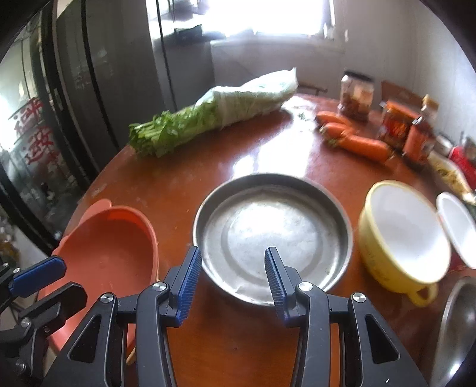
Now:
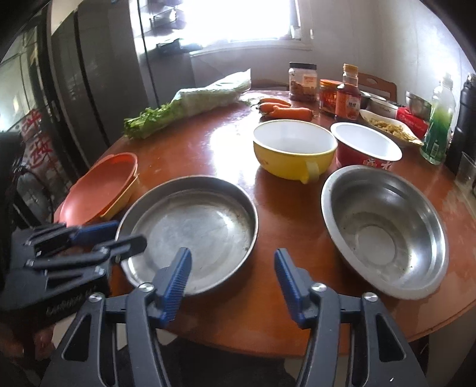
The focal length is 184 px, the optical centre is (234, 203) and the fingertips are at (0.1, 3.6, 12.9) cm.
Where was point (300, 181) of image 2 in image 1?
[407, 296]
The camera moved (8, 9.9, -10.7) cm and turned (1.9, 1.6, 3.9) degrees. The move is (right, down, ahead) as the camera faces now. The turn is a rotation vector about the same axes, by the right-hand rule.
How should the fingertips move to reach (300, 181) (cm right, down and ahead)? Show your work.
In image 1: (407, 296)
Lens distortion: too large to triangulate
Estimated depth ≈ 21.7 cm
Right of the camera ≈ 8.2 cm
Down from the camera ≈ -2.7 cm
From the fingertips = (right, down, depth) − fingertips = (8.2, -2.7, 21.7) − (0.1, 3.6, 12.9) = (8.1, -6.3, 8.8) cm
Would closing now pinch that exact spot? no
